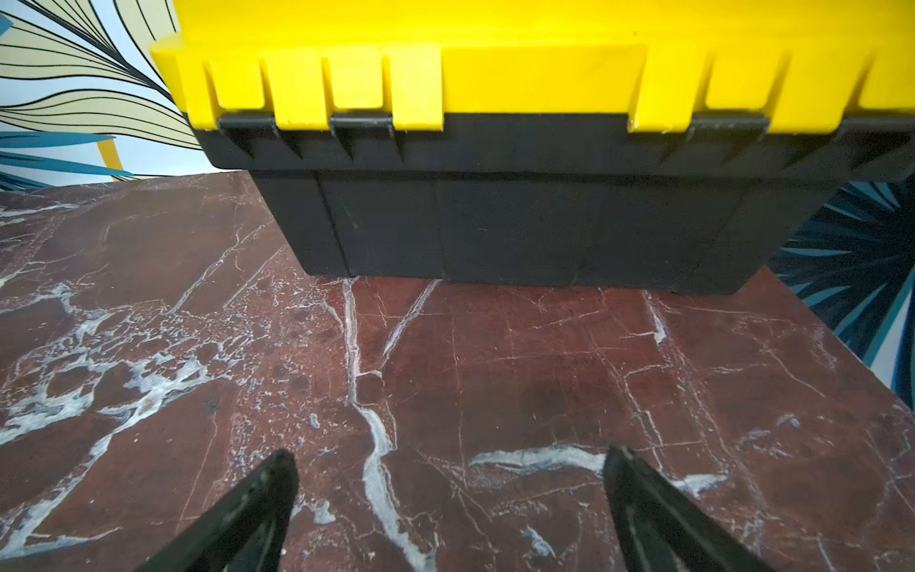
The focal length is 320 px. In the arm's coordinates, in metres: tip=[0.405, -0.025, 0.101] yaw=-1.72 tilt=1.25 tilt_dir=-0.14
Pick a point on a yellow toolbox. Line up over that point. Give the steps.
Yellow toolbox: at (494, 74)
Where the gripper would land: (457, 527)
Error right in the image ~ 0.019 m
Error up in the image ~ 0.120 m
Image right, in the arm's axes = (cos(yaw), sin(yaw)) = (cos(-1.72), sin(-1.72)) = (-0.149, -0.989)
Image up, in the arm's axes = (-sin(yaw), cos(yaw)) = (0.989, -0.149)
Move = error right * image right + error up * image up = 0.019 * (-0.149, -0.989) + 0.120 * (0.989, -0.149) = (0.116, -0.037) m
Goal = tip + move = (0.405, -0.025) + (0.116, -0.037) = (0.521, -0.062) m
Distance to move = sqrt(0.116**2 + (-0.037)**2) = 0.122 m
Lined up to begin with (within 0.02 m)? 0.122 >= 0.02, so no
